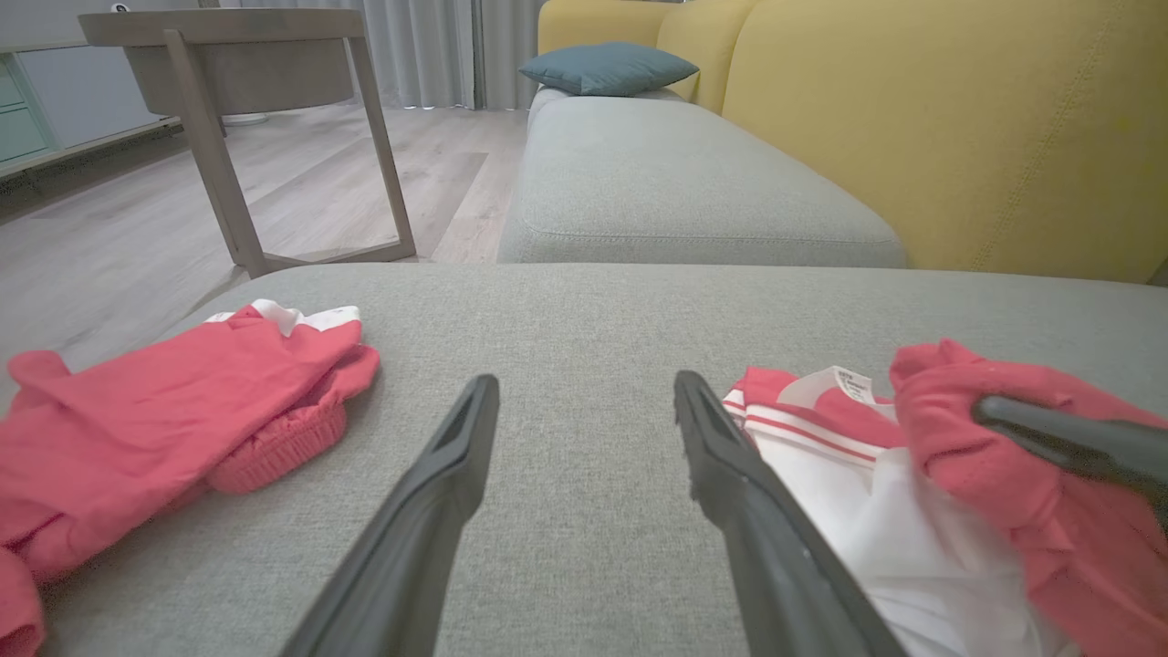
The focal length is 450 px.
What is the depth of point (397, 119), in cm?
289.0
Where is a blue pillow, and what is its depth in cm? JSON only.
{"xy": [610, 69], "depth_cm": 145.9}
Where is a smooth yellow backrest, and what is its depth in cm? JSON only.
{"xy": [975, 108], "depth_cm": 54.4}
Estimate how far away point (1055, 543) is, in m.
0.110
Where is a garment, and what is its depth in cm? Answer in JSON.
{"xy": [196, 416], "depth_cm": 18.8}
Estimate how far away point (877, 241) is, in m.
0.602
